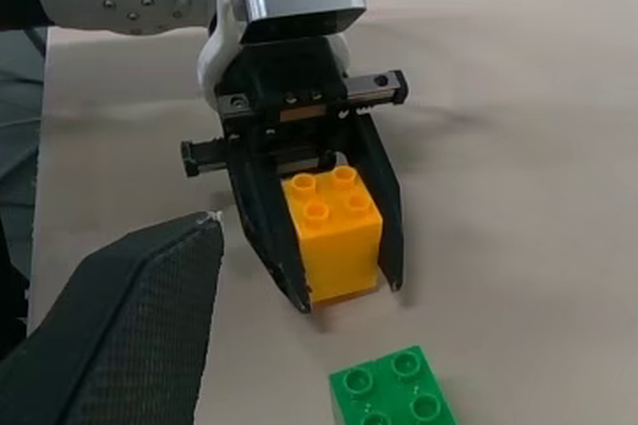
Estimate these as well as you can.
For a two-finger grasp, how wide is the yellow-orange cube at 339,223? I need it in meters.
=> Roughly 0.030 meters.
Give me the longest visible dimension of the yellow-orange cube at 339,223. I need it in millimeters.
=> Roughly 48 millimeters.
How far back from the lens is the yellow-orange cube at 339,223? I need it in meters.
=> Roughly 0.250 meters.
